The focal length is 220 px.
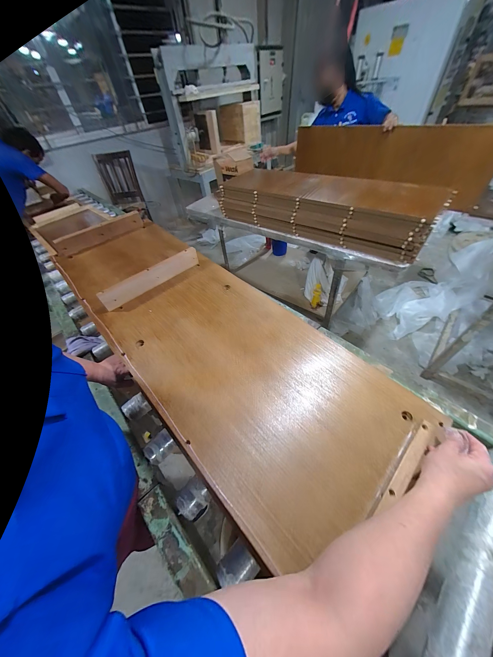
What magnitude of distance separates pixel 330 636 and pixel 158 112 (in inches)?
112.64

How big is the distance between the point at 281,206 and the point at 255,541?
51.14 inches

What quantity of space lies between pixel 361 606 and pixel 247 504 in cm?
18.8

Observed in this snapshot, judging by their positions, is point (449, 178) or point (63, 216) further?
point (63, 216)

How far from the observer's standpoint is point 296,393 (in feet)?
1.493

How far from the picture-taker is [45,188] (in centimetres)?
164.3

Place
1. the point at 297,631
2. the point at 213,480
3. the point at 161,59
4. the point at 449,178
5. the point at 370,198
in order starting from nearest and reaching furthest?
1. the point at 297,631
2. the point at 213,480
3. the point at 370,198
4. the point at 449,178
5. the point at 161,59

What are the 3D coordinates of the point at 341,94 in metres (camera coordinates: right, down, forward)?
(0.605, -1.494, 1.378)

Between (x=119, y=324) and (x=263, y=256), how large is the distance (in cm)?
175.9

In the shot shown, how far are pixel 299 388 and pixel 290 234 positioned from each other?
1019mm

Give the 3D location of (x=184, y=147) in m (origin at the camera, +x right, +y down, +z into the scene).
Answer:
(-0.604, -1.749, 2.095)

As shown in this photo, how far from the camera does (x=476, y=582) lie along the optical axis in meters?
0.362

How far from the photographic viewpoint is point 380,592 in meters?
0.200

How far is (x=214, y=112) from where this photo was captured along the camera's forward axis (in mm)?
2082

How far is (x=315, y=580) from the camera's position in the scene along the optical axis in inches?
8.61

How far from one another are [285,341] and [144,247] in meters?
0.644

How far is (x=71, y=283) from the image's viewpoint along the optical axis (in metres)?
0.697

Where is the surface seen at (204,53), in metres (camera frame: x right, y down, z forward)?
(-0.315, -2.046, 1.606)

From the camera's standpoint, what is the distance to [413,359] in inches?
56.72

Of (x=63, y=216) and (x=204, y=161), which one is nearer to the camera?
(x=63, y=216)

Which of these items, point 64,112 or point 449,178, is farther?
point 64,112

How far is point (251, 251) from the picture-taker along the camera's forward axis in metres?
2.371

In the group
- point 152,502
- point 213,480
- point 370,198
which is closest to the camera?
point 213,480
